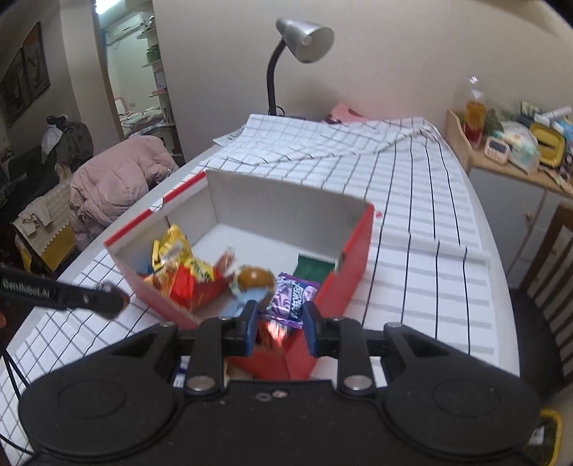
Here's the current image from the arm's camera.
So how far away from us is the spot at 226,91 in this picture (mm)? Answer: 1037
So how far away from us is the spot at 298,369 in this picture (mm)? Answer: 214
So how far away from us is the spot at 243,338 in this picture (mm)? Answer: 96
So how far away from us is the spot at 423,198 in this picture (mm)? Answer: 492
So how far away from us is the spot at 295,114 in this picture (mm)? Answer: 1006
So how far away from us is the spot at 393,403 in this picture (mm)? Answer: 47
